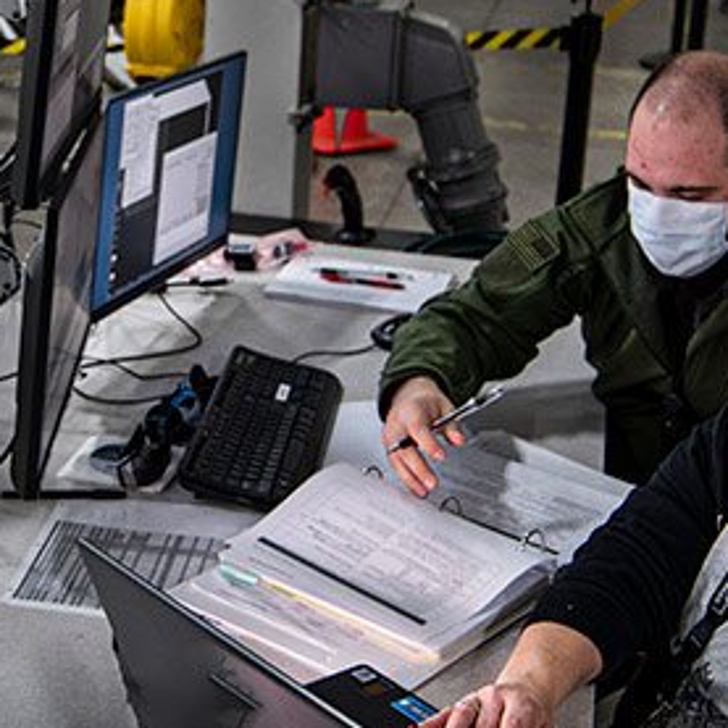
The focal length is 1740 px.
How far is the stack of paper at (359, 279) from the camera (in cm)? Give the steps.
Opposite edges: (275, 271), (442, 292)
Actual span ≈ 30.2 cm
Apparent span = sqrt((442 - 275)^2 + (292 - 271)^2) = 168 px
Depth = focal length * actual span / apparent span = 1740 * 30.2 / 168 = 312.8 cm
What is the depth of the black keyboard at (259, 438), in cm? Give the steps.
Opposite edges: (282, 358), (238, 507)
Actual span ≈ 21.5 cm
Apparent span = sqrt((282 - 238)^2 + (507 - 358)^2) = 155 px
Depth = focal length * actual span / apparent span = 1740 * 21.5 / 155 = 241.4 cm
